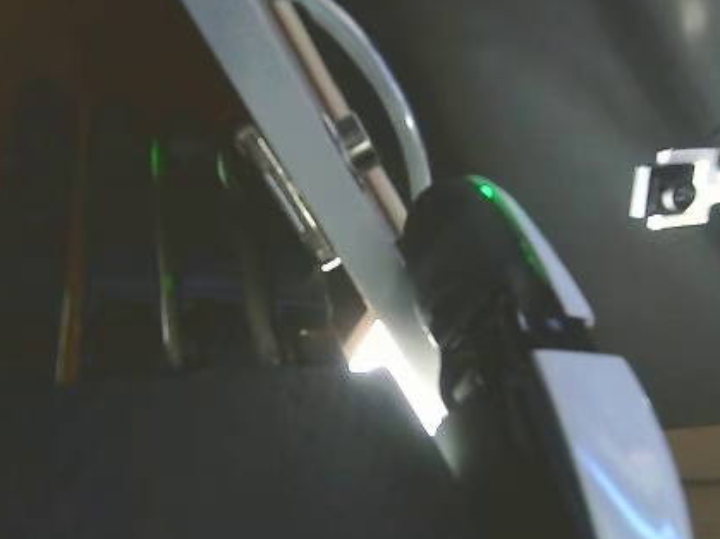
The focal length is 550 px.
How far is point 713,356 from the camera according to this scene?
0.942m

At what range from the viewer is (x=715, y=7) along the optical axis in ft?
2.307

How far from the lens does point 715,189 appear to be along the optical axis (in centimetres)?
38.0

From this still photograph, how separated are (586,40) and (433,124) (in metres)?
0.239

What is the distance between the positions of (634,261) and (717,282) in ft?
0.420

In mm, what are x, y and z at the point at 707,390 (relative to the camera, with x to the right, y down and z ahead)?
(616, 215, 978)

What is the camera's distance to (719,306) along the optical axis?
0.895 m

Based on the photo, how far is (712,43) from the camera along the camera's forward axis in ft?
2.373

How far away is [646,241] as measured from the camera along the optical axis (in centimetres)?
87.8

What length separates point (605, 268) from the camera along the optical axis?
3.017 ft

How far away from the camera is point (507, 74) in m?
0.815

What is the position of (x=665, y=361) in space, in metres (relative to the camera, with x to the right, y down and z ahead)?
(0.536, 0.162, 0.973)

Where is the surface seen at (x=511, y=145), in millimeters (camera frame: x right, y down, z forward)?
(231, -190, 866)

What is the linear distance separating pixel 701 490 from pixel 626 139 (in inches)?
63.13

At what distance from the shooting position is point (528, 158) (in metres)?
0.870

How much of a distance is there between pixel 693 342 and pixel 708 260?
0.160 meters
